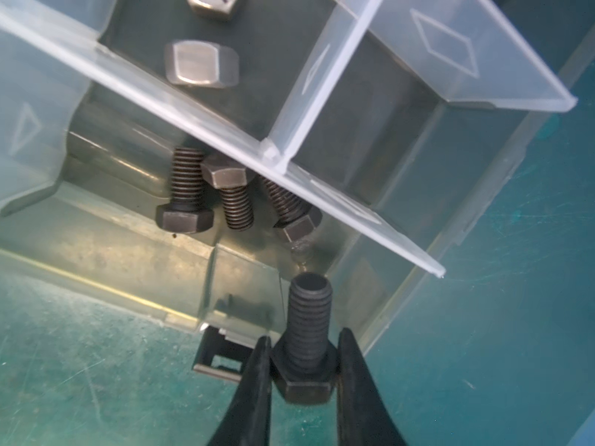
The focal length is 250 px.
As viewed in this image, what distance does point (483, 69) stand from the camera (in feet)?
0.295

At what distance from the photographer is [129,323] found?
0.455 feet

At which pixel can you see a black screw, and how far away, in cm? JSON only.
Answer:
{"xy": [310, 309], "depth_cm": 7.5}

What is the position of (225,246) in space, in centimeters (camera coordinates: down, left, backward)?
(1.1, 3.9, -13.4)

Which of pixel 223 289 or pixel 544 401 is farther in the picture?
pixel 544 401

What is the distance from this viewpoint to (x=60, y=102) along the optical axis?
0.313 feet

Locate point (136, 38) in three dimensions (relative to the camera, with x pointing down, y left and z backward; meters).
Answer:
(-0.067, 0.063, -0.093)

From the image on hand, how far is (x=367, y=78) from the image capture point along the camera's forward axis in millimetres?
117

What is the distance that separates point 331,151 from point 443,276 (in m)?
0.118

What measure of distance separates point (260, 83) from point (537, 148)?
16.7 cm

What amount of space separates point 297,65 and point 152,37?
5.9cm

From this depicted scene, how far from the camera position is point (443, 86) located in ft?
0.383

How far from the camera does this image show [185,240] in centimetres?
12.6

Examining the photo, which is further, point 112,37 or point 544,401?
point 544,401

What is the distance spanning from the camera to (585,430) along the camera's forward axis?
30.4cm

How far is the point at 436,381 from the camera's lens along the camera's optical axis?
0.706 feet

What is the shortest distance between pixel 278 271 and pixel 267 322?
38 mm

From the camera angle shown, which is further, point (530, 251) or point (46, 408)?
point (530, 251)
